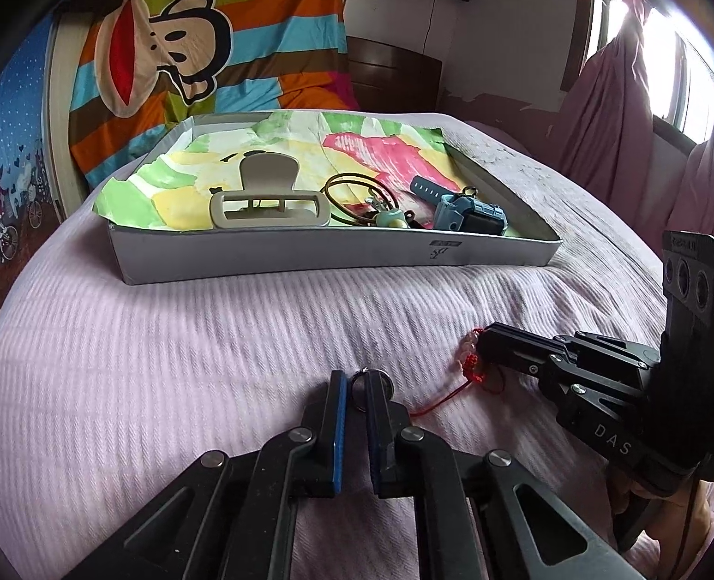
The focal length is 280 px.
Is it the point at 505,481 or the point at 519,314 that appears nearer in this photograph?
the point at 505,481

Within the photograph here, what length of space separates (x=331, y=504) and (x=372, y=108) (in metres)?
1.708

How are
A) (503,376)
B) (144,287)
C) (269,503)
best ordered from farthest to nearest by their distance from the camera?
(503,376) → (144,287) → (269,503)

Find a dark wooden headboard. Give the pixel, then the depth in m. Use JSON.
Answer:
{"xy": [396, 74], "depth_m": 1.275}

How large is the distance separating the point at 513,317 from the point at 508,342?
0.127 feet

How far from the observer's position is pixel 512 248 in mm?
182

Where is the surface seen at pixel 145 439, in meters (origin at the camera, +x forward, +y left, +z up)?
(0.063, 0.068, -0.047)

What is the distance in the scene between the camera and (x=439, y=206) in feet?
0.637

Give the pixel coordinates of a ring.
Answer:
(360, 387)

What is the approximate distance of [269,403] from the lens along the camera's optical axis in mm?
92

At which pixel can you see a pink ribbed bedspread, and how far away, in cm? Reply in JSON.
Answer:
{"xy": [197, 337], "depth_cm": 10.1}

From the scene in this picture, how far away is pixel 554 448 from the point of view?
0.103 m

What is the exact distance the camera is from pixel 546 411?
0.389 feet

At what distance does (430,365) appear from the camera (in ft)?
0.406

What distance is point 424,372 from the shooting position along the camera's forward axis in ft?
0.396

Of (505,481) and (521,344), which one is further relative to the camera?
(521,344)

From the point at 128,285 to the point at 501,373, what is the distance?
0.197 meters

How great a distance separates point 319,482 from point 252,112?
0.350 meters

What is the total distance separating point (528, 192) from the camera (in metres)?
0.324

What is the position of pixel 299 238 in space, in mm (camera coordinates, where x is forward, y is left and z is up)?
(128, 26, 24)
